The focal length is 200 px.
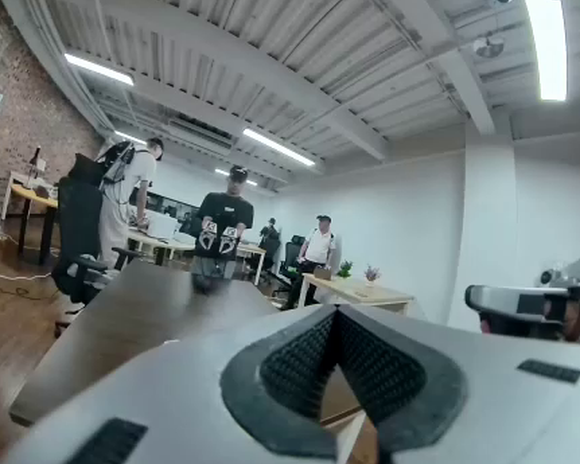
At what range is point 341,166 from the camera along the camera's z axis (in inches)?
148.71

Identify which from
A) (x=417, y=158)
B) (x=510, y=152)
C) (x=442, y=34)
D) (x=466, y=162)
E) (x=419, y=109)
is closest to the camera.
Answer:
(x=442, y=34)

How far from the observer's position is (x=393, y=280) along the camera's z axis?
8.226ft

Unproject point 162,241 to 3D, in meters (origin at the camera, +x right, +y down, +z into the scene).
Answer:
(-1.399, 0.129, 2.145)

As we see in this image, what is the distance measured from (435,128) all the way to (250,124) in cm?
315.5

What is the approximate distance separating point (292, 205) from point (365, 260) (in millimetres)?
2690

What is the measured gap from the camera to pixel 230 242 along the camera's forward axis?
1.415 meters

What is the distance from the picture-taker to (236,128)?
3.433 m

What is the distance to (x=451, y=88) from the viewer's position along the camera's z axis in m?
1.374

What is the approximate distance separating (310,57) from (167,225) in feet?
8.089

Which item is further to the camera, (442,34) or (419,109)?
(419,109)

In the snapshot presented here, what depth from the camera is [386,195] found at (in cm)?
277.7

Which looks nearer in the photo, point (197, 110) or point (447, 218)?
point (447, 218)

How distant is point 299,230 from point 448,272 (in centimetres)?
325.0

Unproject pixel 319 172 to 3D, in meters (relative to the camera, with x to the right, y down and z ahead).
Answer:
(0.626, -1.294, 4.269)

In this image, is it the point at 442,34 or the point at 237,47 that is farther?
the point at 237,47

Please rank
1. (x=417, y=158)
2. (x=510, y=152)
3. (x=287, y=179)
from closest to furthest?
(x=510, y=152) < (x=417, y=158) < (x=287, y=179)

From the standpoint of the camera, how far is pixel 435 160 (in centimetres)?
212.8

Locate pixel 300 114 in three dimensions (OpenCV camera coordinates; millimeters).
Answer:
(113, -1813, 2845)

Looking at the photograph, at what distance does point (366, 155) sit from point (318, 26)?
229.0 cm

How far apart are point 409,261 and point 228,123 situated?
370.9 cm

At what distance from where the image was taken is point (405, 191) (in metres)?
2.495

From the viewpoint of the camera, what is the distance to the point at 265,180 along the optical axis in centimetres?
584.2
